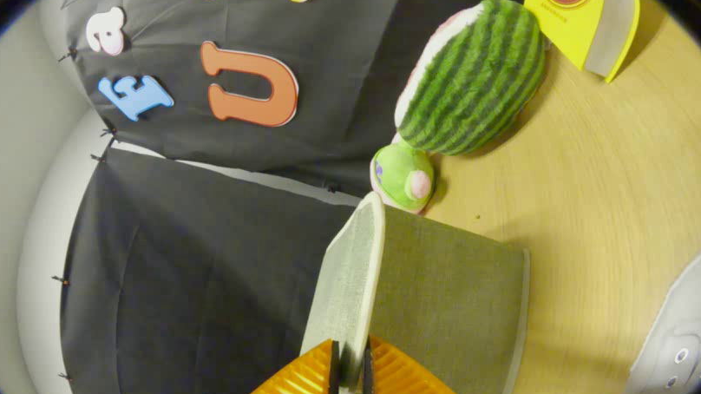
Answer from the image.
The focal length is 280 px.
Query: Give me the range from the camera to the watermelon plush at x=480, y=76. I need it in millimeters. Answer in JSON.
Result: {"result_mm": 248}
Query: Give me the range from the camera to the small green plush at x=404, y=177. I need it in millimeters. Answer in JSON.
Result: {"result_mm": 465}
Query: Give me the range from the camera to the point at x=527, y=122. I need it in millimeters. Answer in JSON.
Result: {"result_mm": 287}
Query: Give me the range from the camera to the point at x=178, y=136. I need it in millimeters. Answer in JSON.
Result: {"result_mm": 861}
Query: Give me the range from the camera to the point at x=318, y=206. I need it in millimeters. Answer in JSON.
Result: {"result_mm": 1032}
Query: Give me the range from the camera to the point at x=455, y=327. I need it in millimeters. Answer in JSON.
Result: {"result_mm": 159}
